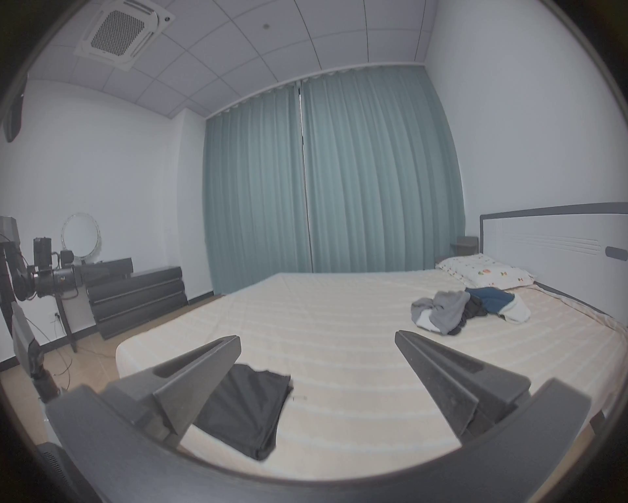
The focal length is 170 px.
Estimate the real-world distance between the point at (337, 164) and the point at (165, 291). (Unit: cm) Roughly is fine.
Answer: 252 cm.
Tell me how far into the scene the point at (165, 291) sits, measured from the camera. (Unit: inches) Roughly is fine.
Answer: 65 in.
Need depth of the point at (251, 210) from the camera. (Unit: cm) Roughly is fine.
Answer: 201 cm.
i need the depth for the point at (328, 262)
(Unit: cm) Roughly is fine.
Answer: 181 cm.
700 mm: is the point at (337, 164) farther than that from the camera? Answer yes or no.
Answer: Yes.
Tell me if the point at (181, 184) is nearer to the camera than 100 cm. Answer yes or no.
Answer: No.
